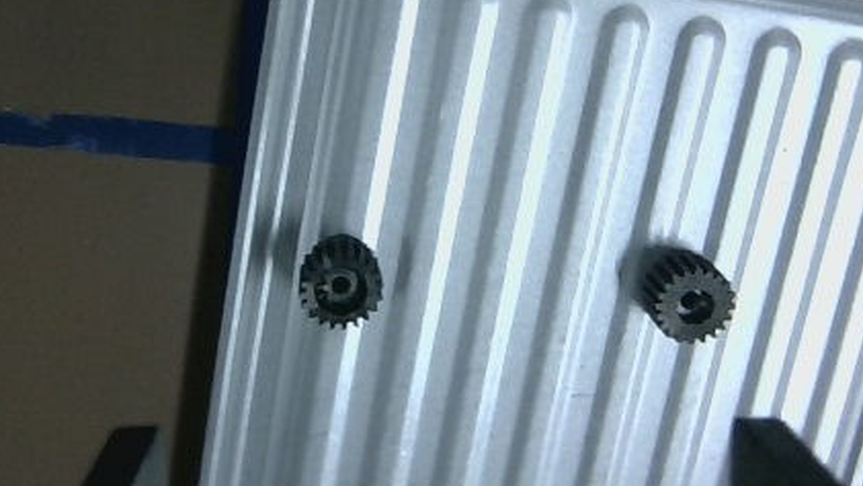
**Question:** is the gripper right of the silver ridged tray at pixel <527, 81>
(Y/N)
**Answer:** N

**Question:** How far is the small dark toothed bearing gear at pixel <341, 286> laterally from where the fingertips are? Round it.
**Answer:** left by 2 centimetres

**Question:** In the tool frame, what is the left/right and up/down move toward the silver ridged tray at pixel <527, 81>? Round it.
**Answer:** right by 3 centimetres, up by 5 centimetres

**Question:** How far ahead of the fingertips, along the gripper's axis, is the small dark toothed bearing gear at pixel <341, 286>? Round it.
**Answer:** approx. 8 centimetres

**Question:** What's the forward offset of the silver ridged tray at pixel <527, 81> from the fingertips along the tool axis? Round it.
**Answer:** approx. 9 centimetres

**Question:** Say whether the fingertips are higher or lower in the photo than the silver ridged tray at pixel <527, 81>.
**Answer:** lower

